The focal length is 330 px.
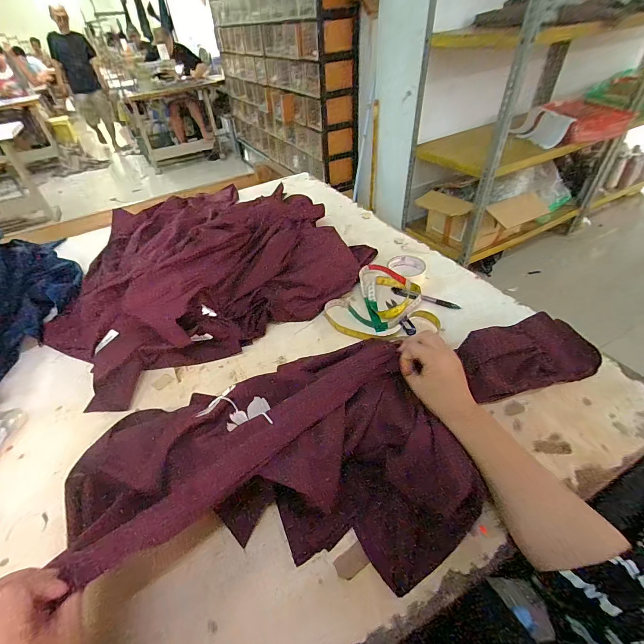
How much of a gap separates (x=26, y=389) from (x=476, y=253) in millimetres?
1785

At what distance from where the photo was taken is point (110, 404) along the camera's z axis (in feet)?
1.71

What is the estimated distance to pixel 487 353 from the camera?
535mm

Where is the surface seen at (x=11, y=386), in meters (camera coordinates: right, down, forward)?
(-0.547, 0.113, 0.569)

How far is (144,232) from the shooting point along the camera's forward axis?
830 mm

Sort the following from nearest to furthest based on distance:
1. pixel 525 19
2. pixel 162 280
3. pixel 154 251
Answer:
pixel 162 280 → pixel 154 251 → pixel 525 19

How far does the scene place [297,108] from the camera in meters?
2.20

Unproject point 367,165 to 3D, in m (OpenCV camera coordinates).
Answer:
(0.283, -0.987, 2.134)

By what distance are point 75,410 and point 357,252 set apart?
61.6 cm

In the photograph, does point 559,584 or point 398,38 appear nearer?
point 559,584

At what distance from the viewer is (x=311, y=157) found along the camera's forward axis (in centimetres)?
230.2

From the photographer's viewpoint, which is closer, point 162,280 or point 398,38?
point 162,280

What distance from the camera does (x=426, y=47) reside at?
59.20 inches

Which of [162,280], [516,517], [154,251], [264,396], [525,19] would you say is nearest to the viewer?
[516,517]

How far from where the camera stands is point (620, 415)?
0.46 meters

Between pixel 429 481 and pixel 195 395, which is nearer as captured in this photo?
pixel 429 481

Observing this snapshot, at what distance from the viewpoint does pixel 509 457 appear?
37.8 centimetres

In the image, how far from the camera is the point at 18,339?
642 millimetres

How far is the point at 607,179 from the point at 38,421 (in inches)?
109.51

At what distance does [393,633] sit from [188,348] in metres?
0.48

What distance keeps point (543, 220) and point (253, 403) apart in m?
2.06

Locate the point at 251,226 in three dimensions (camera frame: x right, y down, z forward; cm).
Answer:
(-15.4, -20.6, 72.1)

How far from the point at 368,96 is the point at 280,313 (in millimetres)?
1857
